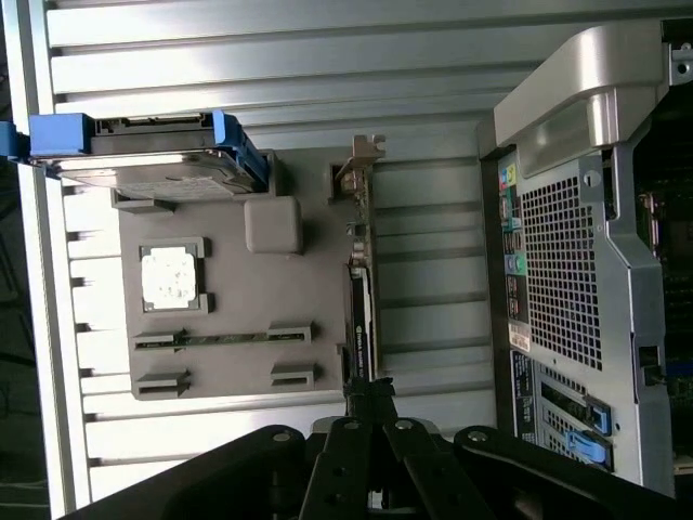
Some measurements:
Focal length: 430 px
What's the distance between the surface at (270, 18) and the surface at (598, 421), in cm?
Straight-line distance, the surface at (270, 18) to the surface at (598, 421): 38.9 cm.
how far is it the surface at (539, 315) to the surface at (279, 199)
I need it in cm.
As the crow flies, the surface at (539, 315) to the surface at (279, 199) is 20.4 cm.
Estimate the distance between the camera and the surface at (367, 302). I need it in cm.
The camera is separated from the surface at (367, 302) by 29.1 cm.
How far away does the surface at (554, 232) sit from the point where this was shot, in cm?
The camera sees the surface at (554, 232) at a depth of 27.2 cm.
